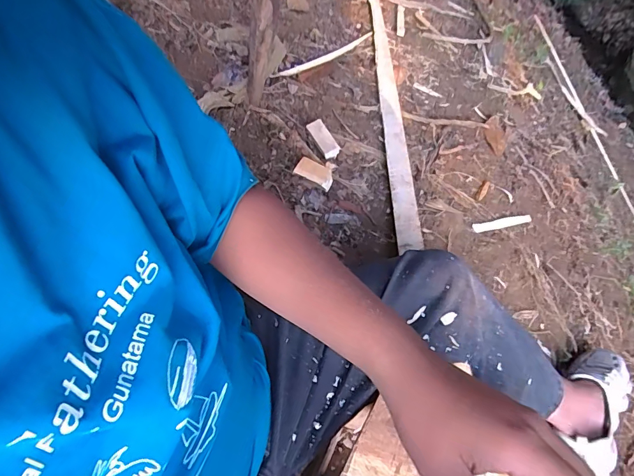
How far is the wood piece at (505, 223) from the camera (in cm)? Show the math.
Edge pixels: (472, 229), (531, 217)
Real size ~ 13.7 cm
Size in the image = sqrt((531 - 472)**2 + (229 - 217)**2) = 60 px
Focal length ~ 400 px
Depth = focal length * real size / size in the image = 400 * 13.7 / 60 = 91.3 cm
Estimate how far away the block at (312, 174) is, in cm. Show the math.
Edge pixels: (297, 163), (332, 183)
Real size ~ 8.5 cm
Size in the image = sqrt((332 - 297)**2 + (183 - 163)**2) = 40 px
Depth = focal length * real size / size in the image = 400 * 8.5 / 40 = 85.0 cm
